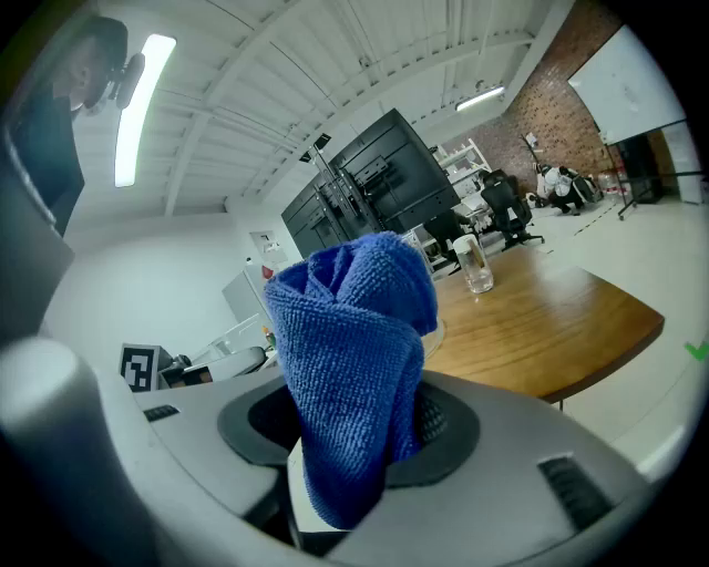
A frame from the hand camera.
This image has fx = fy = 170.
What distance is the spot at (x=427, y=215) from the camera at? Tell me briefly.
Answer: Around 32 in.
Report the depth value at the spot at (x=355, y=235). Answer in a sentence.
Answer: Its depth is about 42 in.
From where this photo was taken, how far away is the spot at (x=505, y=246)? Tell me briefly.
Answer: Looks like 81 in.
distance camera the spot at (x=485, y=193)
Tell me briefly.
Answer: Depth: 66 in.
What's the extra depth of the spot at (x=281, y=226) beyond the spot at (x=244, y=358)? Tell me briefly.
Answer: Close to 102 in.
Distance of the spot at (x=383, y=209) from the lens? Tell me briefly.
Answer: About 37 in.
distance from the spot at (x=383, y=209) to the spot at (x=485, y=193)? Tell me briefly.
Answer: approx 73 in
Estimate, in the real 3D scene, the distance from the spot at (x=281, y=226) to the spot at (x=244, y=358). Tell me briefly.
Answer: Roughly 119 in in a straight line.
